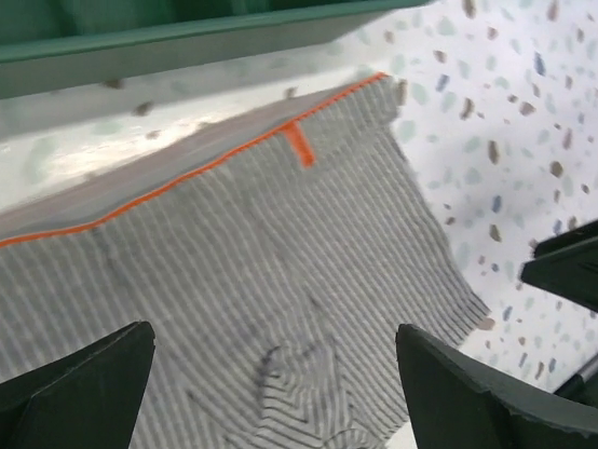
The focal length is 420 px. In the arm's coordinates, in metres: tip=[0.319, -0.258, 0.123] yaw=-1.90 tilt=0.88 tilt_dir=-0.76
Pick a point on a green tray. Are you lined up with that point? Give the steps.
Green tray: at (64, 49)
Spot straight below the gripper: (193, 292)
Gap right in the picture ≈ -0.064 m
Gap up in the picture ≈ 0.097 m
Picture right, in the arm's axes = (cos(yaw), sin(yaw)) = (cos(-1.90), sin(-1.90)) = (-0.323, -0.946)
Picture up, in the arm's axes = (-sin(yaw), cos(yaw)) = (0.946, -0.323)
Move = gap right · picture right + gap up · picture up = -0.064 · (-0.323, -0.946) + 0.097 · (0.946, -0.323) = (0.112, 0.029) m
Goal = tip + move = (0.319, -0.258) + (0.112, 0.029) = (0.431, -0.229) m
Distance to move = √(0.112² + 0.029²) = 0.116 m
Lined up (within 0.02 m)? 0.116 ≥ 0.02, so no
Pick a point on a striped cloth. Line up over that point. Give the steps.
Striped cloth: at (274, 270)
Spot straight below the gripper: (193, 292)
Gap right in the picture ≈ 0.052 m
Gap up in the picture ≈ 0.011 m
Picture right, in the arm's axes = (cos(yaw), sin(yaw)) = (cos(-1.90), sin(-1.90)) = (-0.323, -0.946)
Picture up, in the arm's axes = (-sin(yaw), cos(yaw)) = (0.946, -0.323)
Move = gap right · picture right + gap up · picture up = 0.052 · (-0.323, -0.946) + 0.011 · (0.946, -0.323) = (-0.006, -0.053) m
Goal = tip + move = (0.319, -0.258) + (-0.006, -0.053) = (0.313, -0.311) m
Distance to move = √((-0.006)² + (-0.053)²) = 0.053 m
Lined up before moving (within 0.02 m)? 0.053 ≥ 0.02, so no
